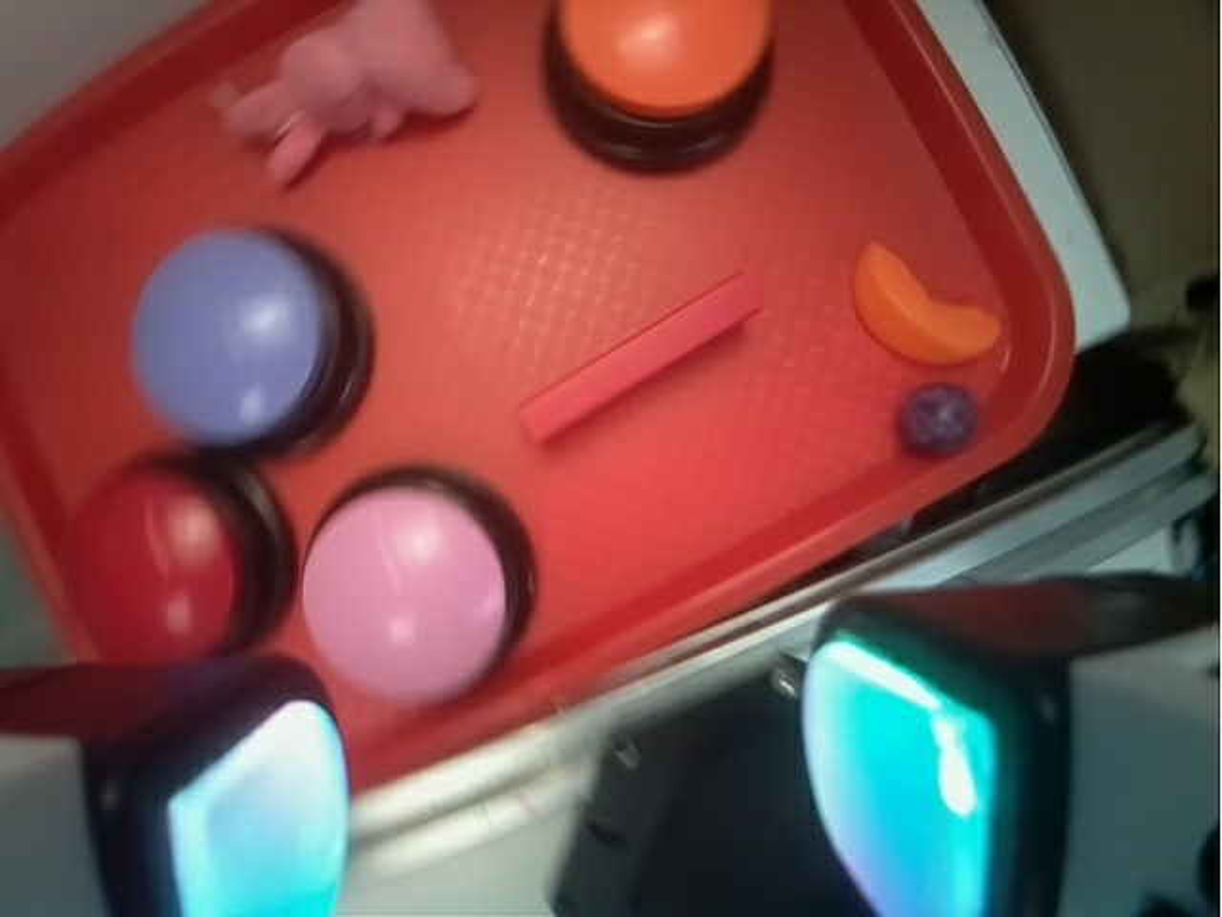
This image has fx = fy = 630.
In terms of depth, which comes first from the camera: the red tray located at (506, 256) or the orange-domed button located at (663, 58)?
Pretty sure it's the orange-domed button.
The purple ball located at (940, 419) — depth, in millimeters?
Close to 220 millimeters.
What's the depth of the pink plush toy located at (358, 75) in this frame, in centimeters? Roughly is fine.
Maybe 21 centimeters.
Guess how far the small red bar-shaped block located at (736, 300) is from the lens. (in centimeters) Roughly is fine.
The camera is 21 centimeters from the small red bar-shaped block located at (736, 300).
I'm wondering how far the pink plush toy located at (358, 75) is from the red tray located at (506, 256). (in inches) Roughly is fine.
~3 inches
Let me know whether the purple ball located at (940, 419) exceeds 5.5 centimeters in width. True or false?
False
